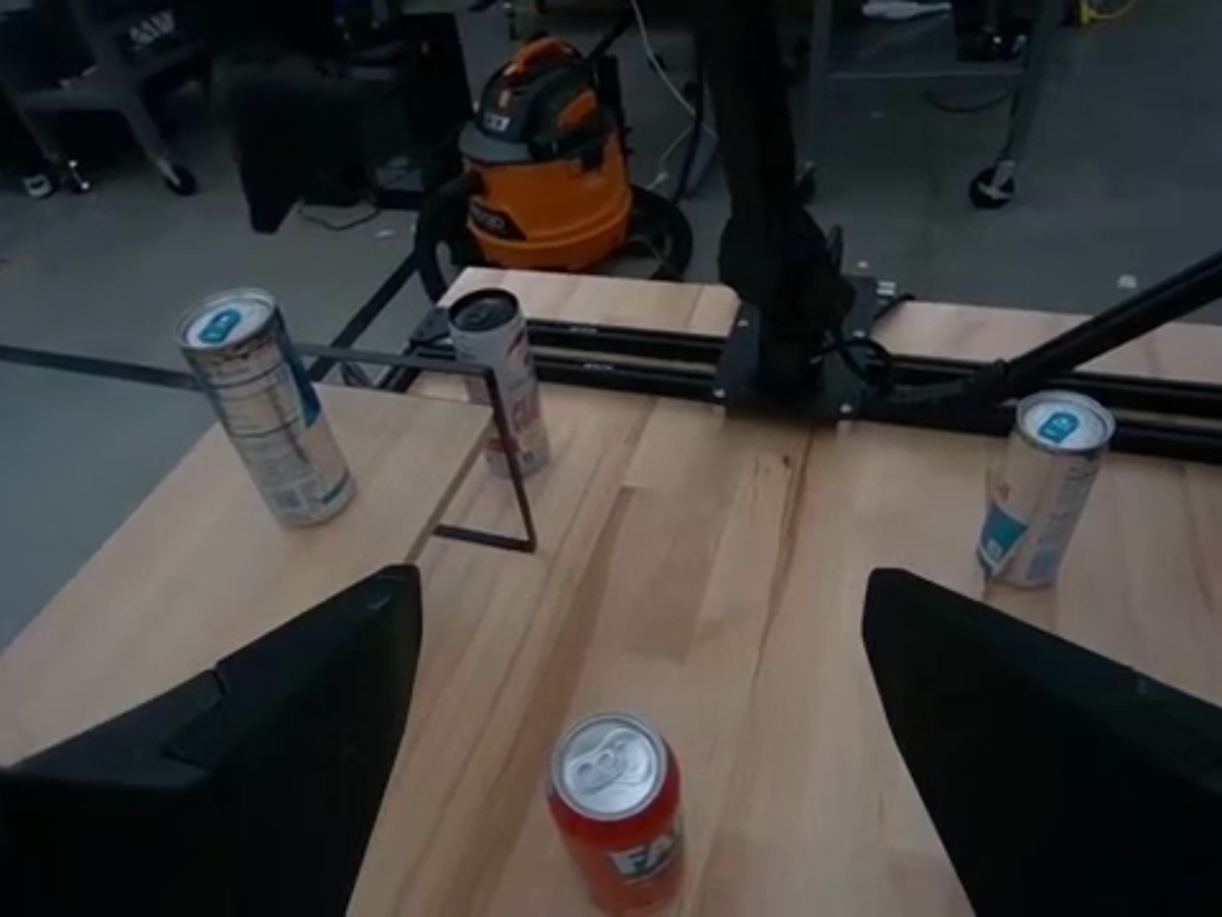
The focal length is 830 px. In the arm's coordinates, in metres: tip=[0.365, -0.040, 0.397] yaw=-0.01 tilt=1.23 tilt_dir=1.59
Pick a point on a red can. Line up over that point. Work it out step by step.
Red can: at (612, 780)
Where the gripper would land: below the picture
Offset right in the picture ≈ -0.019 m
Offset up in the picture ≈ 0.127 m
Picture right, in the arm's axes = (cos(yaw), sin(yaw)) = (cos(-0.01), sin(-0.01)) = (1.000, -0.010)
Picture up, in the arm's axes = (-sin(yaw), cos(yaw)) = (0.010, 1.000)
Move = offset right × picture right + offset up × picture up = -0.019 × (1.000, -0.010) + 0.127 × (0.010, 1.000) = (-0.018, 0.127) m
Goal = tip + move = (0.365, -0.040) + (-0.018, 0.127) = (0.347, 0.087) m
Distance to move = √((-0.018)² + 0.127²) = 0.128 m
Lined up before the move (within 0.02 m)? 0.128 ≥ 0.02, so no
